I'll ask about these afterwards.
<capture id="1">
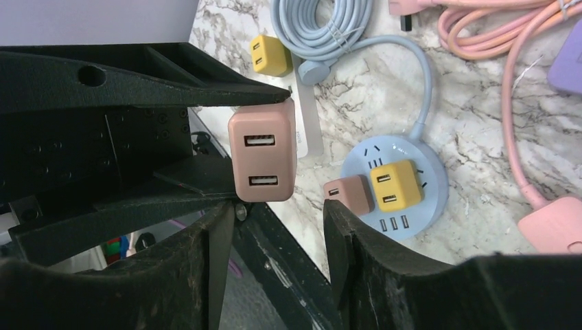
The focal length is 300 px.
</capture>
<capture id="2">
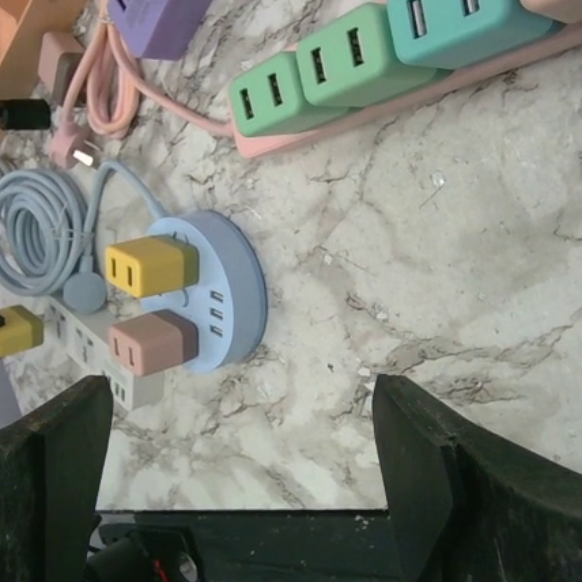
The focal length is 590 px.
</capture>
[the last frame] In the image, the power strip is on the left.
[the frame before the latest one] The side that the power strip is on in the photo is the right.
